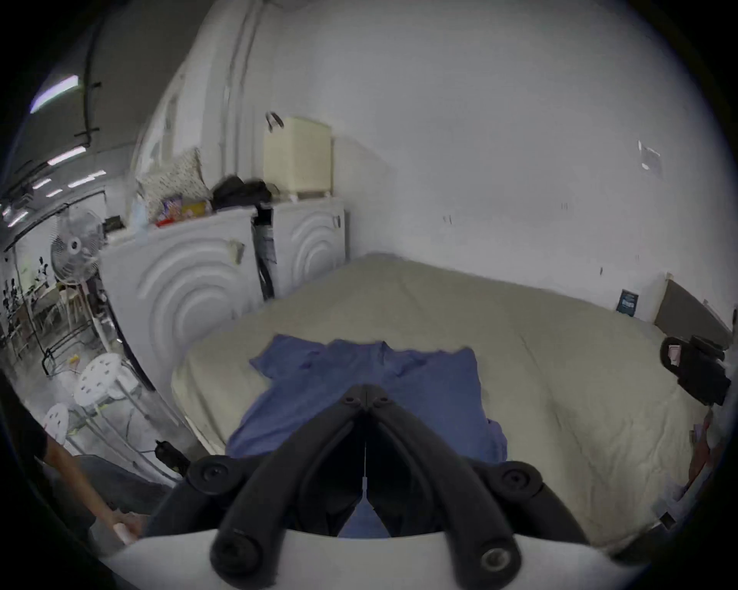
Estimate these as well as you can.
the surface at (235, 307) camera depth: 0.701 metres.
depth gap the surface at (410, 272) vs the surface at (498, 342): 0.484 metres.
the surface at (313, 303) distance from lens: 0.718 metres.
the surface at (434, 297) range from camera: 0.777 metres.
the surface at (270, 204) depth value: 0.772 metres.
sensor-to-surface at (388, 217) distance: 1.252 metres.
